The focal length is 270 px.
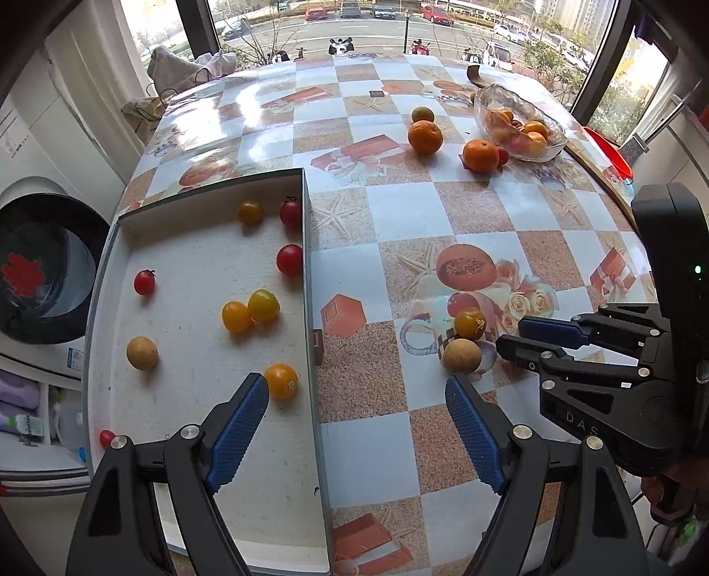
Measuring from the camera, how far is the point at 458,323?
17.7 centimetres

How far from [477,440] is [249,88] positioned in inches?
20.62

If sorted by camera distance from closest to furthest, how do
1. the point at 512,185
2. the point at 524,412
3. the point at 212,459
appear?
the point at 212,459, the point at 524,412, the point at 512,185

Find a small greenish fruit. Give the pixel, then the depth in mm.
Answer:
(422, 114), 255 mm

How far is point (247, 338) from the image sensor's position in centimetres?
18.3

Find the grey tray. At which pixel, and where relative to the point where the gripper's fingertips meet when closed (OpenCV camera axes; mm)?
(306, 266), offset (-33, -58, 46)

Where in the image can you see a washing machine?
(40, 270)

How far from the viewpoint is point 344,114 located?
281mm

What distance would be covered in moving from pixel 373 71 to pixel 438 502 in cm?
55.2

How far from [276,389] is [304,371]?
1.03 inches

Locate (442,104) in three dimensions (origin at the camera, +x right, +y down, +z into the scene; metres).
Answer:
(0.117, -0.275, 0.293)

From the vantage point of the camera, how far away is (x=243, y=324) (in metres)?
0.175

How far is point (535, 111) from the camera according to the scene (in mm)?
247

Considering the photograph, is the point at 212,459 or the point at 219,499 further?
the point at 219,499

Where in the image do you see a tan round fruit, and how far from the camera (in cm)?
(461, 356), 16.4 cm

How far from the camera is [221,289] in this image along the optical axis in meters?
0.197

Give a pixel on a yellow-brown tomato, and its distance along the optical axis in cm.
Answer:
[470, 324], 17.3 cm

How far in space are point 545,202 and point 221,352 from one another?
342 mm

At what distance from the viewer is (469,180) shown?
240 mm

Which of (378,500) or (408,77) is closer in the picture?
(378,500)

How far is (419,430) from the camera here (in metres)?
0.165

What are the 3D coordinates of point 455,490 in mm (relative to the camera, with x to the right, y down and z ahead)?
(67, 129, 147)
